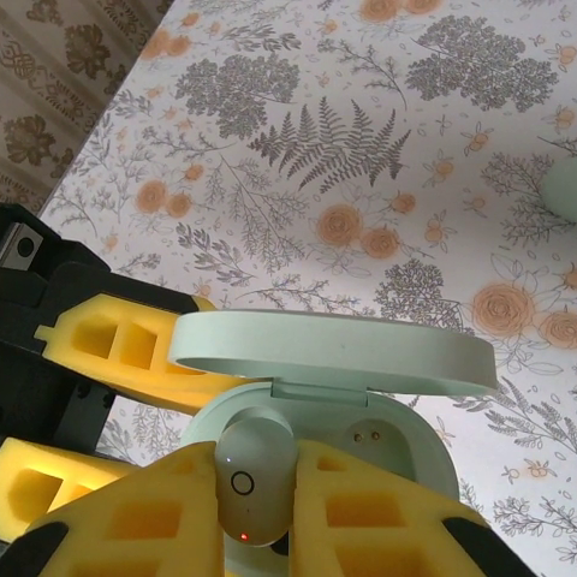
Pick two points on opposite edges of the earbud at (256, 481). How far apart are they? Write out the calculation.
Real size ≈ 2.2 cm
Edge pixels: (256, 417), (256, 545)
Apparent size = 545 - 417 = 128 px
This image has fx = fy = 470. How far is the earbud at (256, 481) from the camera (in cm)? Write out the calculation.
Depth = focal length × real size / apparent size = 470 × 2.2 / 128 = 8.1 cm
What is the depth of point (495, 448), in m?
0.322
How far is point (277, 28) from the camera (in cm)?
51.5
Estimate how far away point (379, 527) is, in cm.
7.2
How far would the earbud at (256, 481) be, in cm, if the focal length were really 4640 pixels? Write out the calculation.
Depth = focal length × real size / apparent size = 4640 × 2.2 / 128 = 79.8 cm
